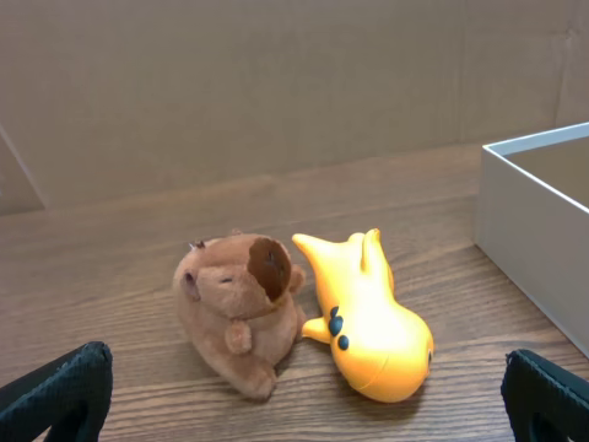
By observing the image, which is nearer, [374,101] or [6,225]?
[374,101]

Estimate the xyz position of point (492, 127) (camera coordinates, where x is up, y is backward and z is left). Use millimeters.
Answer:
(140, -581, -297)

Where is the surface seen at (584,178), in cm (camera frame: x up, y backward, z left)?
(4.0, -36.2, -27.5)

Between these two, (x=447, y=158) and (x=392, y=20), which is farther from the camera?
(x=447, y=158)

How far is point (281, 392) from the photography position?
28.0 cm

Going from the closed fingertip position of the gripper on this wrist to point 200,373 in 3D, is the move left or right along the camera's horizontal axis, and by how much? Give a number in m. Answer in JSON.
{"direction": "left", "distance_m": 0.075}

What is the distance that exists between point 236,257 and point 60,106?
0.465 meters

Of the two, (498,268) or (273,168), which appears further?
(273,168)

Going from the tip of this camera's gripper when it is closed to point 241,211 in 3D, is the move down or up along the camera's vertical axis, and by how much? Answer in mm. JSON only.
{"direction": "up", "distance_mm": 46}

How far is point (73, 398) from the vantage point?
81 mm

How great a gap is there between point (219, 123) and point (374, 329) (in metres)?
0.427

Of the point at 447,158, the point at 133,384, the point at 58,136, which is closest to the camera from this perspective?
the point at 133,384

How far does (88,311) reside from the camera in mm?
403

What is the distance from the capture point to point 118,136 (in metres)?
0.590

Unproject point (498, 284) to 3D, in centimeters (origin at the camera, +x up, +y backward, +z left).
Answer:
(-5.4, -33.1, -17.4)

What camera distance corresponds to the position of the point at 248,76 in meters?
0.543

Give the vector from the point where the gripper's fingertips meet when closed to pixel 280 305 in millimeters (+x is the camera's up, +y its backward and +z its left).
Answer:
(-23, -176, 13)

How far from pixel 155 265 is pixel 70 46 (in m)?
0.317

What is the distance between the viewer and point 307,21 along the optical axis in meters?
0.507

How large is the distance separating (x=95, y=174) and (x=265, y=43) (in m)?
0.329

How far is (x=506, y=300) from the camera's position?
314 mm

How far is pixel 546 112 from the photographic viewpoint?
0.569 m

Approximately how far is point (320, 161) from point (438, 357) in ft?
1.261

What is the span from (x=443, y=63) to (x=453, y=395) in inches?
17.50

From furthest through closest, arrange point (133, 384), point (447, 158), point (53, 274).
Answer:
point (447, 158) > point (53, 274) > point (133, 384)

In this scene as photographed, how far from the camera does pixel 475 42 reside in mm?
520

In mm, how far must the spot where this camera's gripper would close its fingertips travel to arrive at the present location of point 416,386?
167
